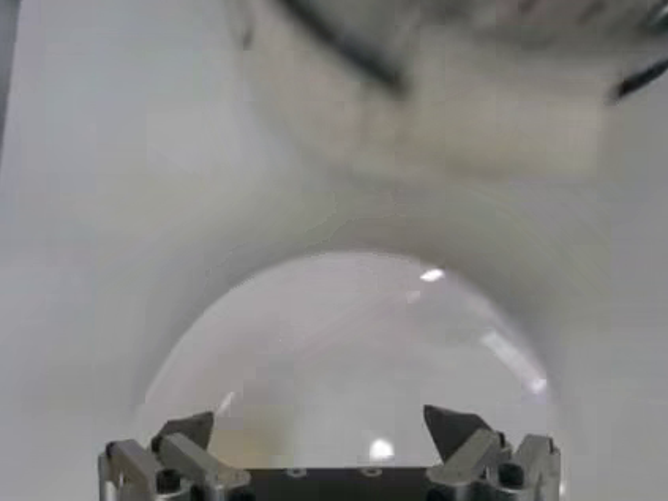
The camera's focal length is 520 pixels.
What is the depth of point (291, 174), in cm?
39.2
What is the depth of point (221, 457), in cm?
37.3
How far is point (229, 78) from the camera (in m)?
0.390
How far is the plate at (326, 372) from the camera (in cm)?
38.4
